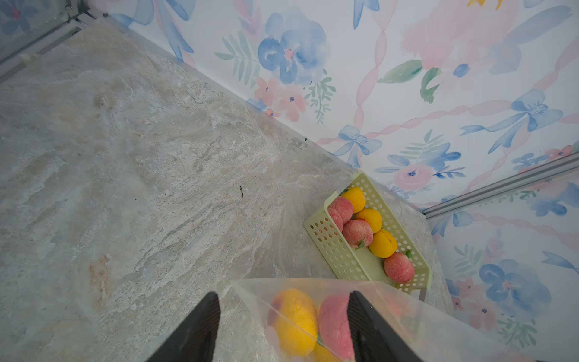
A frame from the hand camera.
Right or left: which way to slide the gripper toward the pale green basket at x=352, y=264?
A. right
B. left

A

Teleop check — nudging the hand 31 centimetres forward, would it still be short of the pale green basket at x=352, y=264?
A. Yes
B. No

B

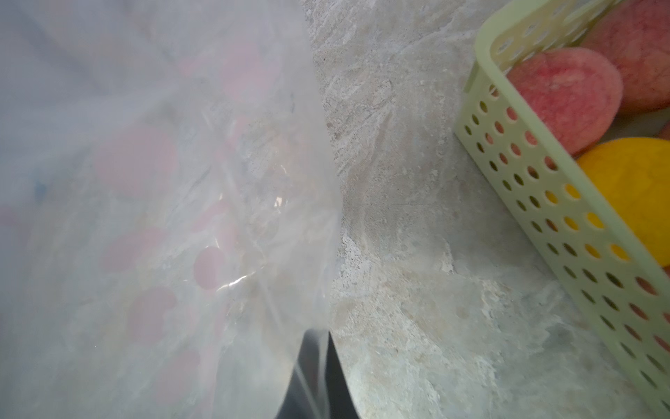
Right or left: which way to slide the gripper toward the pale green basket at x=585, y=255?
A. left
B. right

B

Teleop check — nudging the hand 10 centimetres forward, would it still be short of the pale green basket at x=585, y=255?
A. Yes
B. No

B

